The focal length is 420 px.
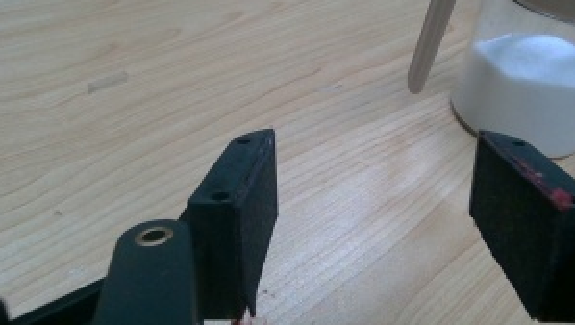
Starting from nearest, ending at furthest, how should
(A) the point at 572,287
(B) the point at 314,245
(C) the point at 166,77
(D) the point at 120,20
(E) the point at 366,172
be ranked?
(A) the point at 572,287
(B) the point at 314,245
(E) the point at 366,172
(C) the point at 166,77
(D) the point at 120,20

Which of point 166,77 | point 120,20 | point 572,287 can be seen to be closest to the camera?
point 572,287

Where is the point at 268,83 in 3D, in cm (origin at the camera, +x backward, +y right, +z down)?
(-24.8, -1.1, -4.7)

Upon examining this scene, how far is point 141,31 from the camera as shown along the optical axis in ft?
0.941

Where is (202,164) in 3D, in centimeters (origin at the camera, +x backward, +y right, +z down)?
(-20.0, -3.8, 0.1)

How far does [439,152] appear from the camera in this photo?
0.684ft

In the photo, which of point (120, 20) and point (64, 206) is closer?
point (64, 206)

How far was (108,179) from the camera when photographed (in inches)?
7.58

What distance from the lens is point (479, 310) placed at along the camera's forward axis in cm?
14.9

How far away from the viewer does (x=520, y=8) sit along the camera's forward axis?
167mm

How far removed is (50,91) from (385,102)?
183mm

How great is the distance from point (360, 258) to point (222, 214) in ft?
0.342

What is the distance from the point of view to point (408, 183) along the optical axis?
0.193 meters

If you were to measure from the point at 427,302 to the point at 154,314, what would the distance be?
12.2cm

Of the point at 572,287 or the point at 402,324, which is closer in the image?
the point at 572,287

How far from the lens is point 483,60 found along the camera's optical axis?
0.645 ft

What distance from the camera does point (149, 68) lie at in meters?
0.256

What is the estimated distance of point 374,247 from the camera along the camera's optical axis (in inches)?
6.64

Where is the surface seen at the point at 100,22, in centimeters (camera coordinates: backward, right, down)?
(-29.4, -12.6, -9.6)

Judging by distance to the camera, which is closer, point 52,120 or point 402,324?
point 402,324

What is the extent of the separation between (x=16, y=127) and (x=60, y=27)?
0.102m

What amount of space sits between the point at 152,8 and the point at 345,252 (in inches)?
9.46

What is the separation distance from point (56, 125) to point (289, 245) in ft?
0.437
